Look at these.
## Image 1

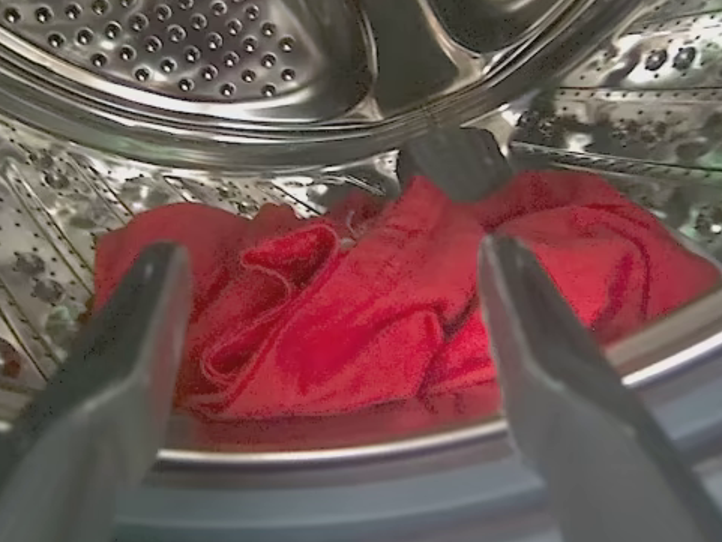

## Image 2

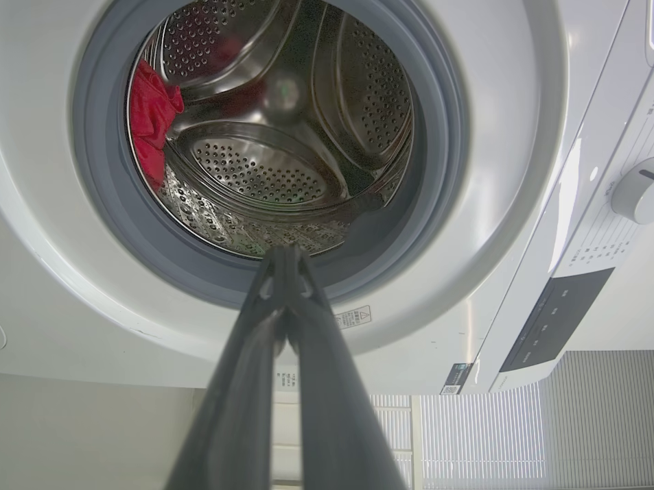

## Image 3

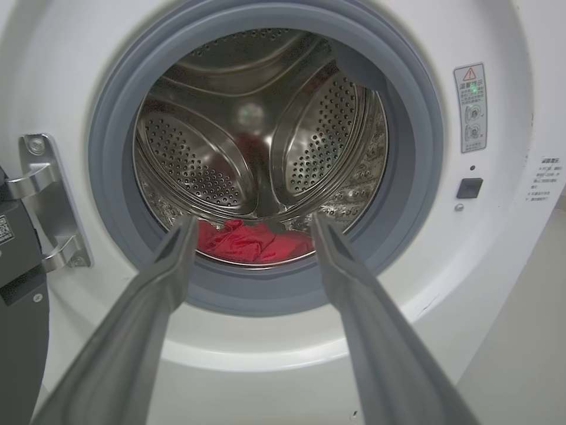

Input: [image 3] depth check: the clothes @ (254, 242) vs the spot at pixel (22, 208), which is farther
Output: That would be the clothes @ (254, 242).
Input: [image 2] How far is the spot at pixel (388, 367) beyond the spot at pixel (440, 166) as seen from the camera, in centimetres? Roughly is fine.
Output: 13 cm behind.
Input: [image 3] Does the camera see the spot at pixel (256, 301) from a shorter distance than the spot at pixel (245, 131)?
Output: Yes
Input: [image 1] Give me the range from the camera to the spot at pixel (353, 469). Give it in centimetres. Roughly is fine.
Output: It's about 23 cm away.
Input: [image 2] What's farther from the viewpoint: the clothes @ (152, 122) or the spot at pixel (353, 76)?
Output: I think the spot at pixel (353, 76).
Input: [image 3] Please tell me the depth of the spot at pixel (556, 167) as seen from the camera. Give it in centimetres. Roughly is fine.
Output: It's roughly 30 cm from the lens.
